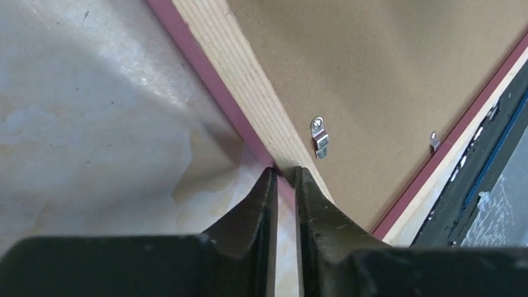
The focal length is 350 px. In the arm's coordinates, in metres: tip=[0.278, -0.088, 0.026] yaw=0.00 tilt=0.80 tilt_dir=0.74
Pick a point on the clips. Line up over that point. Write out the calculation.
Clips: pixel (319, 137)
Going straight down, the gripper lands at: (286, 177)
Offset right in the image ~ 0.031 m
Offset up in the image ~ 0.007 m
Image right, in the arm's axes = (cos(yaw), sin(yaw)) = (cos(0.00), sin(0.00)) = (1.000, 0.000)
Image up, in the arm's axes = (-sin(yaw), cos(yaw)) = (0.000, 1.000)
Move = offset right * image right + offset up * image up = 0.031 * (1.000, 0.000) + 0.007 * (0.000, 1.000) = (0.031, 0.007) m
Goal = tip + move = (0.278, -0.088) + (0.031, 0.007) = (0.309, -0.081) m
Length of the move = sqrt(0.031**2 + 0.007**2) = 0.032 m
Lined up to begin with (within 0.02 m)? 0.032 >= 0.02, so no
